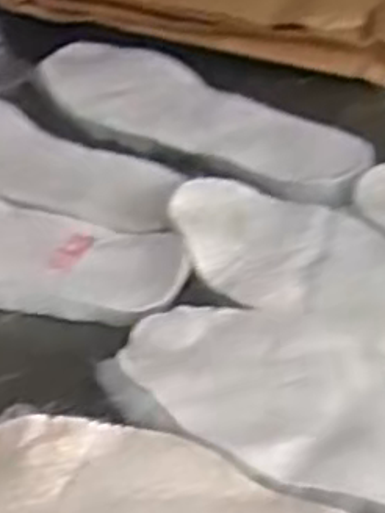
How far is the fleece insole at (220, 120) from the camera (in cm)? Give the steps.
Edges: (39, 63), (358, 175)
Real size ≈ 22.0 cm
Apparent size = √((358 - 39)² + (175 - 63)²) = 338 px
Focal length ≈ 950 px
Distance from the camera = focal length × real size / apparent size = 950 × 22.0 / 338 = 61.8 cm
